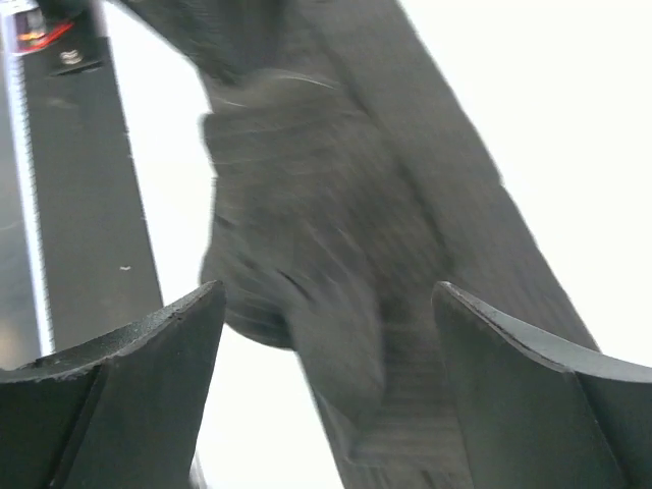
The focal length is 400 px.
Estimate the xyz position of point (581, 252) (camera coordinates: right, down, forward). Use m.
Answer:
(0.260, 0.009, 0.404)

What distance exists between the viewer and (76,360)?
0.080m

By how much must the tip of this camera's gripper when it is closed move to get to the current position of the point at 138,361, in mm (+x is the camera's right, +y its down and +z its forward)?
(-40, 9, -63)

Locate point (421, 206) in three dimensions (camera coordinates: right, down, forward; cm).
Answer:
(9.5, -3.8, 40.8)

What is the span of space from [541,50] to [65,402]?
56.4 centimetres

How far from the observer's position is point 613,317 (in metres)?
0.386

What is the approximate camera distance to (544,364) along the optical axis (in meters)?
0.076

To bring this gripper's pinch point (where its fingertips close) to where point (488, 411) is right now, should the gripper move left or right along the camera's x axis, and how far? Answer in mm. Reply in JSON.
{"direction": "right", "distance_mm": 42}

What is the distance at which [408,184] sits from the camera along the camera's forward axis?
41.5 cm

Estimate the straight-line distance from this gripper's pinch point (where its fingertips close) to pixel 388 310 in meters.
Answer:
0.245

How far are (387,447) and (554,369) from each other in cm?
32.2

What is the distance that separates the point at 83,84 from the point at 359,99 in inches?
13.17

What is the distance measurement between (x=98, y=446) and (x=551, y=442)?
0.270 ft

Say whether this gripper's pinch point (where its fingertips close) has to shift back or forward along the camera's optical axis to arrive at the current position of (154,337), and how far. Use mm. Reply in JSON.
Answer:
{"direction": "back", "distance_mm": 55}

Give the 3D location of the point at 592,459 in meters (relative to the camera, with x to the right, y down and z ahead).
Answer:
(0.043, 0.035, 0.063)

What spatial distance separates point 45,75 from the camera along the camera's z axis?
0.487m

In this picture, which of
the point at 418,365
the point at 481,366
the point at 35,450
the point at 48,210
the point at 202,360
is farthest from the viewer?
the point at 48,210

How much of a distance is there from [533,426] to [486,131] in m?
0.422

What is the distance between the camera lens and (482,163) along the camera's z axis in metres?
0.416

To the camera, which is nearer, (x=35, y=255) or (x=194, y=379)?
(x=194, y=379)

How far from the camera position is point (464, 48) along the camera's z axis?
1.552ft

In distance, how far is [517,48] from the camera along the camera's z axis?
472 mm

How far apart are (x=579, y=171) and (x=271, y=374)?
0.388 meters

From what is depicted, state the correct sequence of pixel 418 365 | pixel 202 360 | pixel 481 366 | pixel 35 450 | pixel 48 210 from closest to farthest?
1. pixel 35 450
2. pixel 481 366
3. pixel 202 360
4. pixel 418 365
5. pixel 48 210

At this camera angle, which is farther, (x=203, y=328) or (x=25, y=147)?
(x=25, y=147)

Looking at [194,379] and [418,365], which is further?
[418,365]

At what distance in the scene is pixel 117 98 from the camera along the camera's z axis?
1.560 feet
